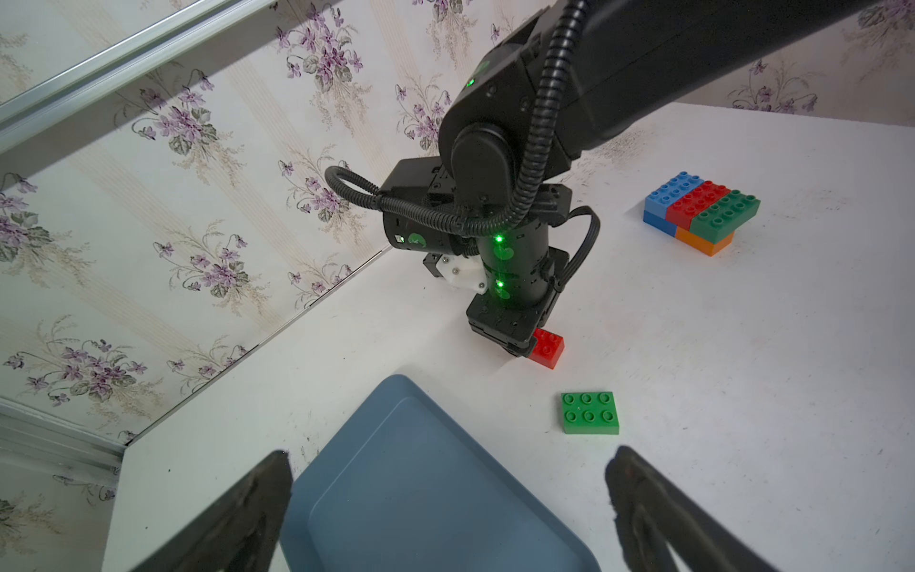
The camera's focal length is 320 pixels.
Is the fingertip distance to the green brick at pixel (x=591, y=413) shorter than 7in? no
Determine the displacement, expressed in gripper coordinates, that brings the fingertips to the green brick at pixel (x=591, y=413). right by 5.2in; down by 6.1in; forward by 6.2in
